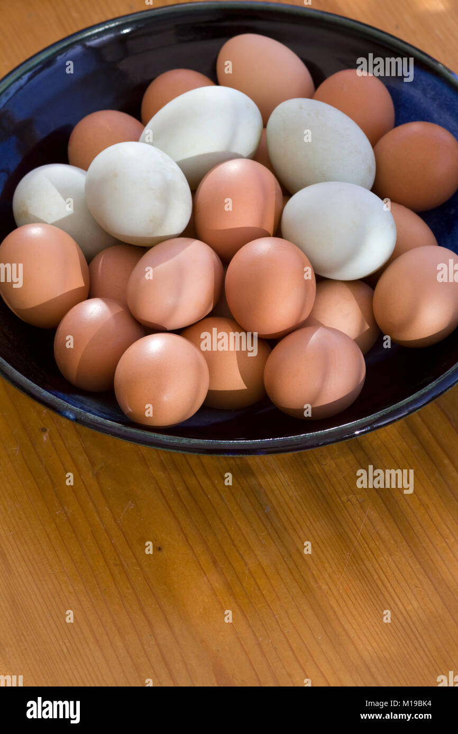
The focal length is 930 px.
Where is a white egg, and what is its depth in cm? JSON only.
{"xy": [205, 129], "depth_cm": 44.0}
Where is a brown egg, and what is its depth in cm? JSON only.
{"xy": [237, 205], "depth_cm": 42.3}
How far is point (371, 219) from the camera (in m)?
0.42
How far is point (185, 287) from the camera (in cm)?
41.1
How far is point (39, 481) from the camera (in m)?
0.42
